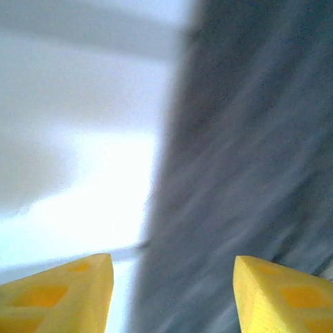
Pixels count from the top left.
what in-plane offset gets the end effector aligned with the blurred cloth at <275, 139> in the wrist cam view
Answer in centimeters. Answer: 6.0 cm right / 1.7 cm up.
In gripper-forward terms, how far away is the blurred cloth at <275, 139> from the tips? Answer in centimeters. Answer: About 8.2 cm.
